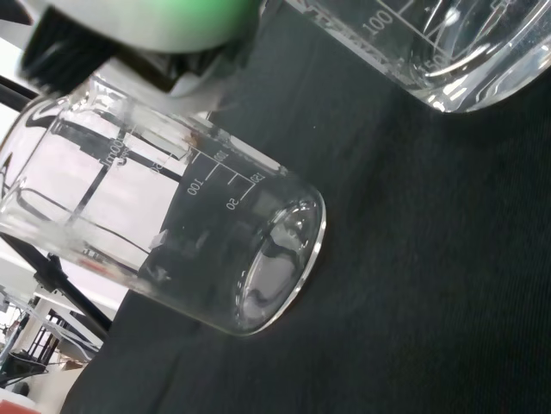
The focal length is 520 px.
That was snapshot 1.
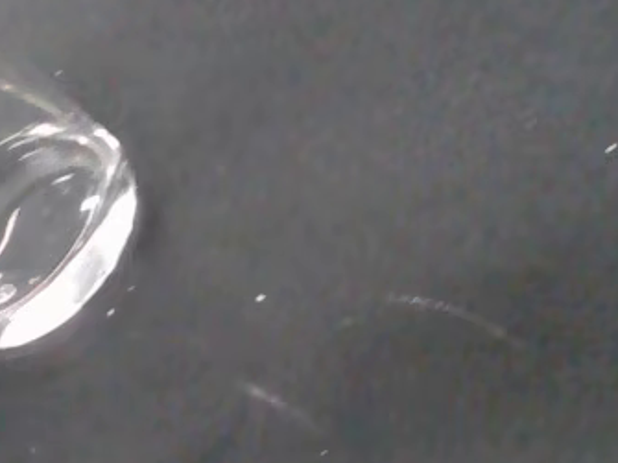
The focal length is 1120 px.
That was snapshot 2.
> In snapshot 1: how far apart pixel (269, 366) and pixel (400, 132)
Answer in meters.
Around 0.086 meters.
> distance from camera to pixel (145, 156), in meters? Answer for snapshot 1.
Close to 0.162 meters.
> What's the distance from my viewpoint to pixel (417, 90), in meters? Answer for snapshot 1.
Its depth is about 0.147 meters.
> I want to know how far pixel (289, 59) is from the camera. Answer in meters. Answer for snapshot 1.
Depth: 0.373 meters.
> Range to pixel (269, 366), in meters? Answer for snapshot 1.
I'd estimate 0.166 meters.
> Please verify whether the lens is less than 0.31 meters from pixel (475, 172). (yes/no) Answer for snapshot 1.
Yes.
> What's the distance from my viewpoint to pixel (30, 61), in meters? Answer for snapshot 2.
The depth is 0.337 meters.
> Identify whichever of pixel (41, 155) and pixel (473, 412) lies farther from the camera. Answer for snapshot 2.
Pixel (41, 155).
